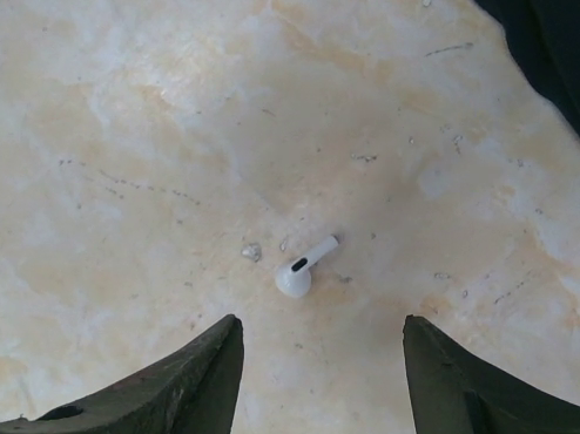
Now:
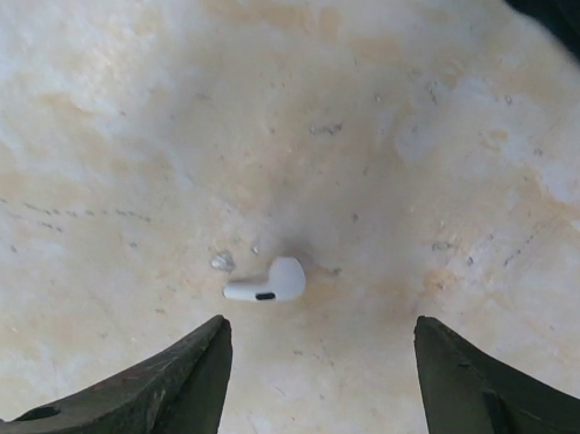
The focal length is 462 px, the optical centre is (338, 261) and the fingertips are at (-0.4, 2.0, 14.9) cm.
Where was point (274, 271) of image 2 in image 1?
[293, 268]
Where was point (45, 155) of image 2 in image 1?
[127, 133]
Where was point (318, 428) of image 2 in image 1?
[302, 420]
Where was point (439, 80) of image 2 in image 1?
[465, 136]
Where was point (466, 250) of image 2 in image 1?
[463, 283]
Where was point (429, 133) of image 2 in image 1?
[449, 177]
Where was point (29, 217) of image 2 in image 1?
[100, 182]
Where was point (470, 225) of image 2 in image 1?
[470, 262]
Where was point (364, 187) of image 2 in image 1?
[386, 212]
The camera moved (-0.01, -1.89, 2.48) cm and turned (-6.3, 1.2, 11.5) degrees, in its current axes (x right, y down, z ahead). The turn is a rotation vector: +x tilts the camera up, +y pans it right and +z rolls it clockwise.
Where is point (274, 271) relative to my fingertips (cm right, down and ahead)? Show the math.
Same point in image 1: (293, 268)
Lens distortion: small
Without the rotation = (293, 268) rotated by (6.3, -1.2, -11.5) degrees = (280, 227)
Shift in y = 227 - 271 = -44 px
Pixels from centre = 227 - 261 = -34 px
Depth = (focal length * move down - pixels from centre * move ahead) / shift = (462 * (-1.89) - (-34) * 2.48) / (-44) = (-873.18 - (-84.32)) / (-44) = -788.86 / (-44) = 17.9 cm
Right of the camera = (x - centre x) * depth / focal length = (274 - 338) * 17.9 / 462 = -2.5 cm
Down from the camera = (y - centre y) * depth / focal length = (271 - 261) * 17.9 / 462 = 0.4 cm
From the fingertips = (right, down, depth) - fingertips = (-2.5, 0.4, 17.9) - (-0.4, 2.0, 14.9) = (-2.1, -1.6, 3.0) cm
Is that point where the fingertips would close? no
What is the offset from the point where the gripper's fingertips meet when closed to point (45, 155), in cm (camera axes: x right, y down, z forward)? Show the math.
Same point in image 1: (127, 133)
Lens distortion: small
Without the rotation = (127, 133) rotated by (6.3, -1.2, -11.5) degrees = (81, 123)
Shift in x = 81 - 45 = 36 px
Pixels from centre = 81 - 338 = -257 px
Depth = (focal length * move right - pixels from centre * move ahead) / shift = (462 * (-0.01) - (-257) * 2.48) / 36 = (-4.62 - (-637.36)) / 36 = 632.74 / 36 = 17.6 cm
Right of the camera ≈ -11.3 cm
Down from the camera ≈ -4.1 cm
From the fingertips = (right, down, depth) - fingertips = (-11.3, -4.1, 17.6) - (-0.4, 2.0, 14.9) = (-10.9, -6.1, 2.7) cm
Is that point where the fingertips would close? no
